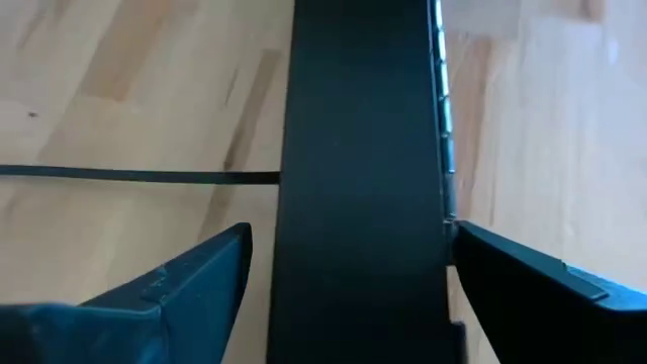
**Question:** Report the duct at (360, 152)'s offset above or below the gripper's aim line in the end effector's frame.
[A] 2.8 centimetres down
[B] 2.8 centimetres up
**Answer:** B

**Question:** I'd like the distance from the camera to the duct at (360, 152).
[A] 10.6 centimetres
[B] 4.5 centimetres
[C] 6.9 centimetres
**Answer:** A

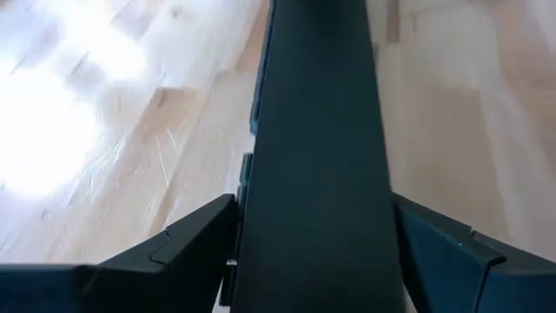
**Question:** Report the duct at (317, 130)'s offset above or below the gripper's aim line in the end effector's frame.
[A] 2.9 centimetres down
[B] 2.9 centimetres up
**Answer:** B

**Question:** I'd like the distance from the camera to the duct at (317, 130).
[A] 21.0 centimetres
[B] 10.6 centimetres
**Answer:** B

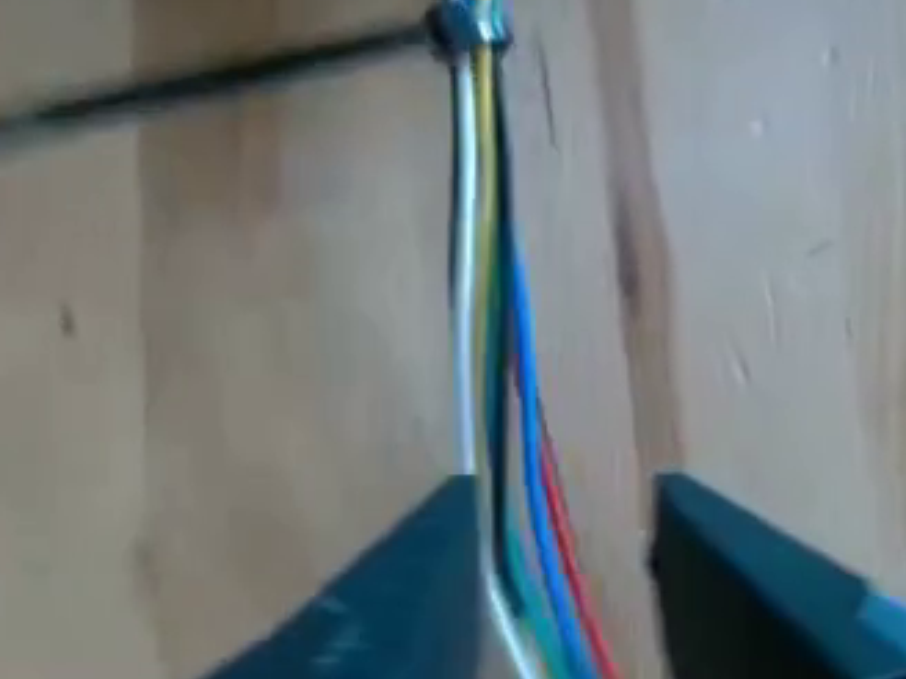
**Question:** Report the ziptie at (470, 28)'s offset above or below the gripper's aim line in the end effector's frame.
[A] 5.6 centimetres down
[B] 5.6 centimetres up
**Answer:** B

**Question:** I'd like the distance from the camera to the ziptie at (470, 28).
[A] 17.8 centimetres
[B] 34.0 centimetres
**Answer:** A

